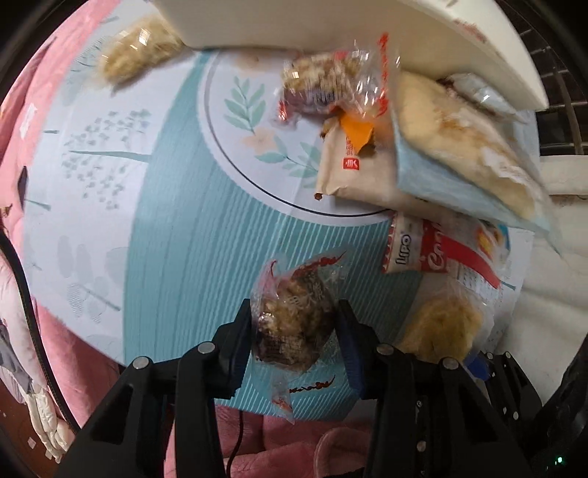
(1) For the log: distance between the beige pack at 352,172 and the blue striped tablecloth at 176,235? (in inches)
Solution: They're about 4.6 in apart.
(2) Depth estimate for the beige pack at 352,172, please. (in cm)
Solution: Roughly 11.5 cm from the viewpoint.
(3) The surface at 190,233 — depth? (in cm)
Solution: Roughly 13.6 cm from the viewpoint.
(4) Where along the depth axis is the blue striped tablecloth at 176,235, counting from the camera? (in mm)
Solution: It's about 135 mm away.
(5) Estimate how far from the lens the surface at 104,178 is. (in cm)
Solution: About 12.2 cm from the camera.
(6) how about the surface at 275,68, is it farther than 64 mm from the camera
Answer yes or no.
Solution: yes
